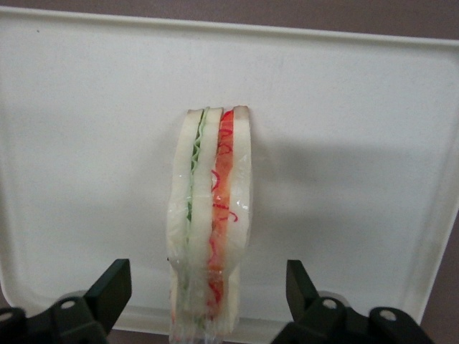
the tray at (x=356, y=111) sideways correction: Right 10.5 centimeters.
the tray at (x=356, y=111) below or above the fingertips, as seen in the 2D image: Above.
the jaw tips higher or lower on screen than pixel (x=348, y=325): Higher.
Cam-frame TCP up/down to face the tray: Up.
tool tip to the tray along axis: 5.8 centimeters.
